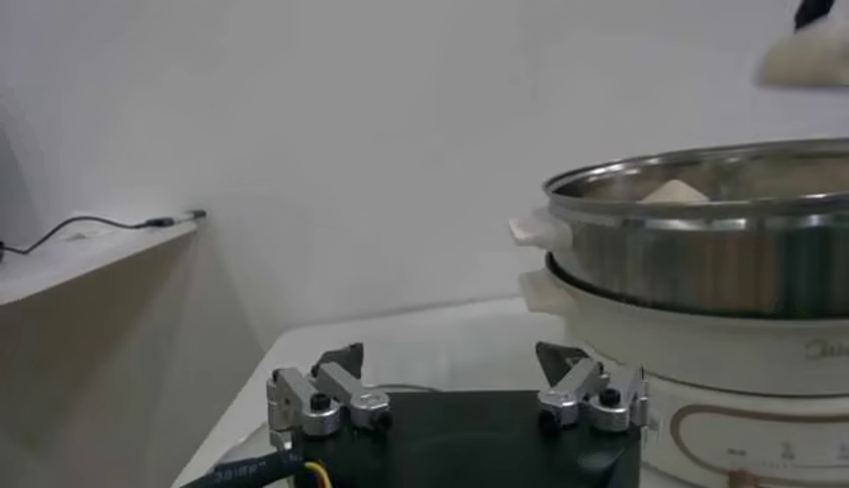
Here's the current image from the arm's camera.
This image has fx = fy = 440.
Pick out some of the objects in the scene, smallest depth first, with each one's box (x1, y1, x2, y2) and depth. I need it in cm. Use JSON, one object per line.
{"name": "stainless steel steamer pot", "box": [544, 139, 849, 318], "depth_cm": 24.3}
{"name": "white electric cooker", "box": [520, 259, 849, 488], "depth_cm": 27.8}

